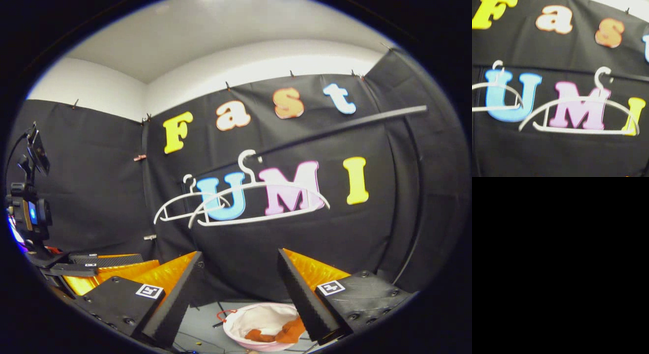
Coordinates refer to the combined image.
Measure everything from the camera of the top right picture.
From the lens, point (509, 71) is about 88.4 centimeters away.
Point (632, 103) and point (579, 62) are 47.9 centimeters apart.
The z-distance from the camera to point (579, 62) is 96.6 centimeters.
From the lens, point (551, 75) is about 92.9 centimeters away.
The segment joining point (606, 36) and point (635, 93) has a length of 49.6 centimeters.
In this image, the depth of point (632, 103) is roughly 99.2 centimeters.
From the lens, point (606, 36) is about 100.9 centimeters away.
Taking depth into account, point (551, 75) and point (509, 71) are 24.6 centimeters apart.
